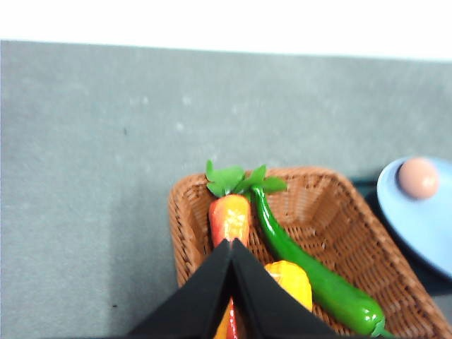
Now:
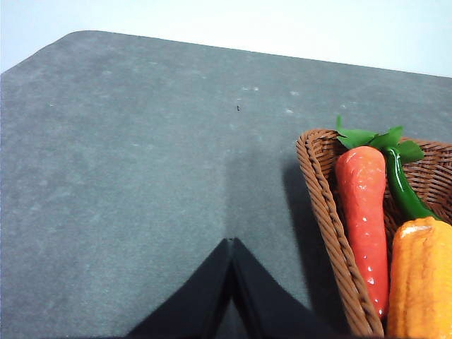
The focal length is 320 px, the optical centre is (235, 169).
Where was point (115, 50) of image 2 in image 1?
out of view
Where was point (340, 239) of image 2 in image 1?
hidden
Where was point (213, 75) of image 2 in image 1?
[97, 88]
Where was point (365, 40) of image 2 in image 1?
[255, 27]
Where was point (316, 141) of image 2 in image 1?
[189, 189]
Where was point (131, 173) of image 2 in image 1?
[4, 247]
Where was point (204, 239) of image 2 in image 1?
[87, 312]
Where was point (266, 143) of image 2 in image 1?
[154, 174]
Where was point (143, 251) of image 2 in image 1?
out of view
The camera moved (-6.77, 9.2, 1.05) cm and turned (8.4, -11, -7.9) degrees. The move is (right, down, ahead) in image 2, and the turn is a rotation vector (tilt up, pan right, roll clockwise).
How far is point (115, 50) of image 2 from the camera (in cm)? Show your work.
Match in image 1: out of view, so can't triangulate
Estimated depth ≈ 60.8 cm
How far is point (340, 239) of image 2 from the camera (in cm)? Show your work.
Match in image 1: hidden, so can't triangulate
Estimated depth ≈ 20.0 cm
